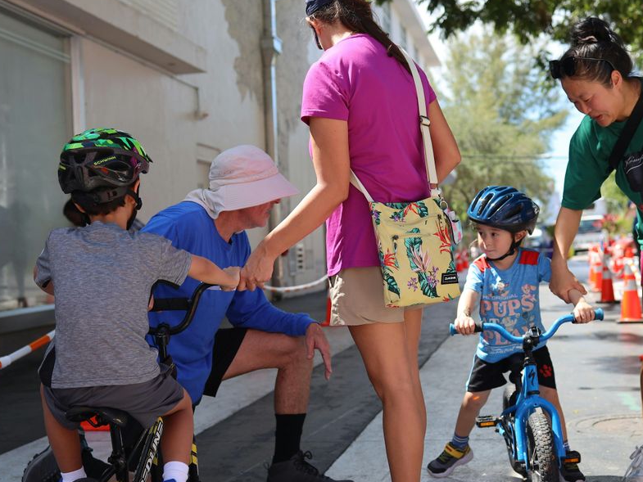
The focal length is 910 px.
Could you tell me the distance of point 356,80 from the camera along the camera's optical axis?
10.8 ft

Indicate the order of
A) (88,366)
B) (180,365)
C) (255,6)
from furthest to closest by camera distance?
(255,6) > (180,365) > (88,366)

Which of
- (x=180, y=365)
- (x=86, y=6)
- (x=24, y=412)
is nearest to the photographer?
(x=180, y=365)

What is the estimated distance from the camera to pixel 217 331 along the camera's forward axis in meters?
4.08

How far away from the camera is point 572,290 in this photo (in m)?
3.83

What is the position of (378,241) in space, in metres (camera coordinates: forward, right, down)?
(3.28, 0.20, 0.00)

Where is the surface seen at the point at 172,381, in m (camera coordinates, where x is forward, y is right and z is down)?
(3.09, -0.51, 0.48)

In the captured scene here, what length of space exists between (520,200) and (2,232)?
22.1ft

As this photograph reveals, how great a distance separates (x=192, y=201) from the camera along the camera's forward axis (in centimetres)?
385

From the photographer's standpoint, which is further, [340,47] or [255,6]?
[255,6]

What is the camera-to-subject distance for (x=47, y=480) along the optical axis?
165 inches

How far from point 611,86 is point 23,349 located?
14.4 ft

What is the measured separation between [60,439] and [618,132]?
106 inches

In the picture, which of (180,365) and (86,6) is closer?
(180,365)

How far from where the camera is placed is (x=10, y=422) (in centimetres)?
641

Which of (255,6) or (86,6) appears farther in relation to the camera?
(255,6)

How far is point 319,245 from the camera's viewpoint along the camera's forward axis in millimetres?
22348

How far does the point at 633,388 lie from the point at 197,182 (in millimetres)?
8979

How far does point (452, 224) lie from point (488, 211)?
90cm

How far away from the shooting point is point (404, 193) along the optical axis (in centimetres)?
341

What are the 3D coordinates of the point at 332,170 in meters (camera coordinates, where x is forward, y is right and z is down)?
(3.28, 0.04, -0.25)

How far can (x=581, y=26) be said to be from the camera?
402 cm

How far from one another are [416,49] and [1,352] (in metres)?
39.9
